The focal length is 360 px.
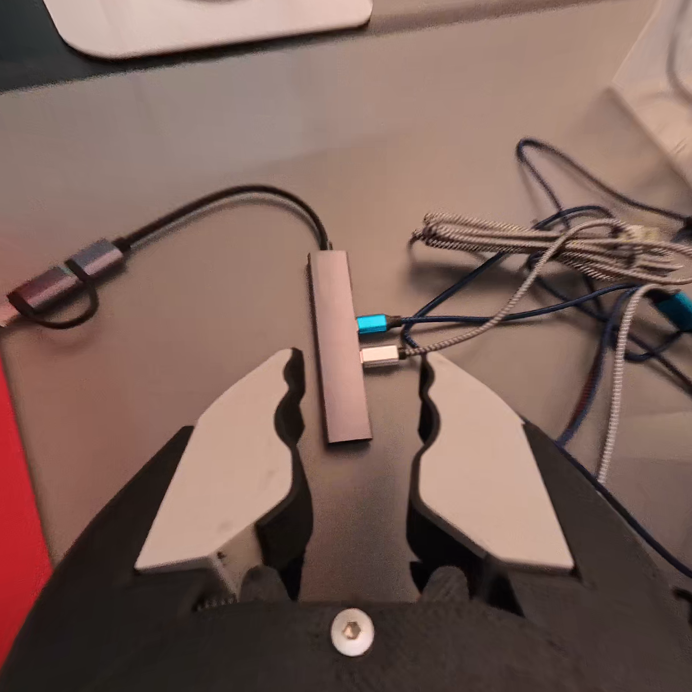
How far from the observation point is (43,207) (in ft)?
0.67

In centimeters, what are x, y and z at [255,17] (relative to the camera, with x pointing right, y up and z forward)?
(-6.4, 23.5, 29.2)

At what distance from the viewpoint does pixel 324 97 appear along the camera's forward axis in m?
0.27

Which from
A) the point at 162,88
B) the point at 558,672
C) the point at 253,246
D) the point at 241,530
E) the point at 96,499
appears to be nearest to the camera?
the point at 558,672

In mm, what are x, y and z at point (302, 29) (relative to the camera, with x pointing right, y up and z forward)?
(-30, 230, 294)

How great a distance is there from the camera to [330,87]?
0.906 ft

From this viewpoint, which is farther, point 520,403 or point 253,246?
point 253,246

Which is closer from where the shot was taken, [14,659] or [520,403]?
[14,659]

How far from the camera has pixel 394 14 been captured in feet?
1.07

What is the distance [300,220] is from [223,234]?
44mm

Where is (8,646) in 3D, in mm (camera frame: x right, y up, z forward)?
(-91, -82, 95)

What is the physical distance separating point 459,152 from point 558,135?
91mm

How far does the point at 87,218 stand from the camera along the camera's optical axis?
20.4 cm

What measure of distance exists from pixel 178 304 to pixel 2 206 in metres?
0.10

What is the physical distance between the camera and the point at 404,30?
31.9 centimetres

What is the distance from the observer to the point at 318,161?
9.60 inches

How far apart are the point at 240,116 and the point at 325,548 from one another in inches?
10.28

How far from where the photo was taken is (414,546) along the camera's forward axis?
7.3 centimetres

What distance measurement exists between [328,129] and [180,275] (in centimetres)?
14.4

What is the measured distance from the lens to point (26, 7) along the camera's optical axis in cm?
27.0

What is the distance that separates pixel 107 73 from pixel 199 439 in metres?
0.28

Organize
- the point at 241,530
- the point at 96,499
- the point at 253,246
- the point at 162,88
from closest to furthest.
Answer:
the point at 241,530 < the point at 96,499 < the point at 253,246 < the point at 162,88

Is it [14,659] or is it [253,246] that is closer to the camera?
[14,659]
